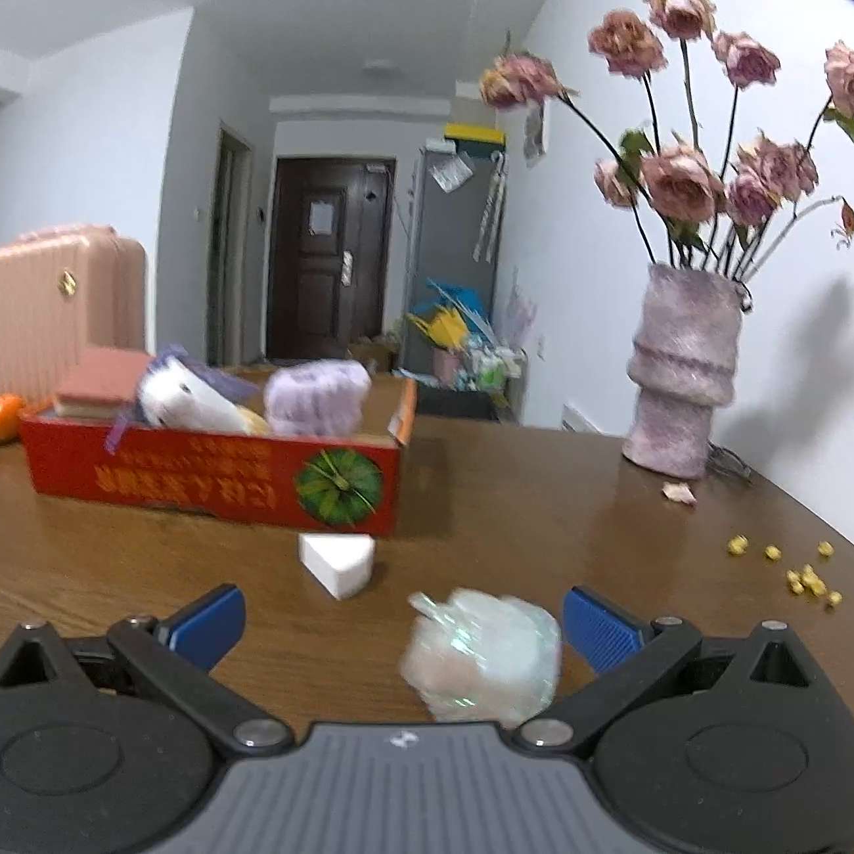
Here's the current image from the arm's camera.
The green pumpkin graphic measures 2.1 inches across.
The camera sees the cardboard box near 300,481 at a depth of 12.7 inches.
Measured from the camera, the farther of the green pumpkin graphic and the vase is the vase.
